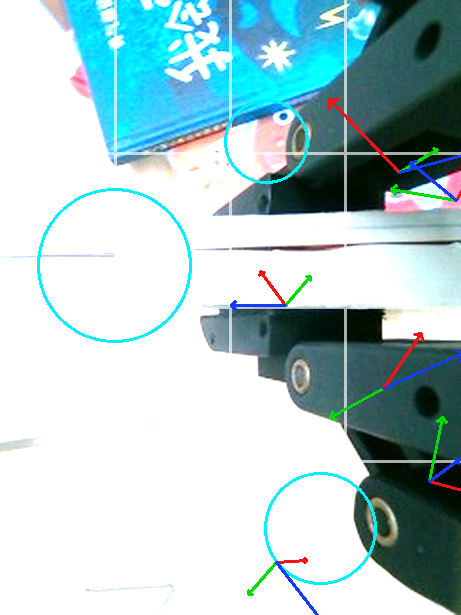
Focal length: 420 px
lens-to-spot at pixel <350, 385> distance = 2.5 inches
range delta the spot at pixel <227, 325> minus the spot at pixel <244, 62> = -4.8 inches
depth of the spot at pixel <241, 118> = 8.7 inches
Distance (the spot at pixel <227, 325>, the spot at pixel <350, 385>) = 1.7 inches
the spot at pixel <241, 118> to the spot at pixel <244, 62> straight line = 1.2 inches
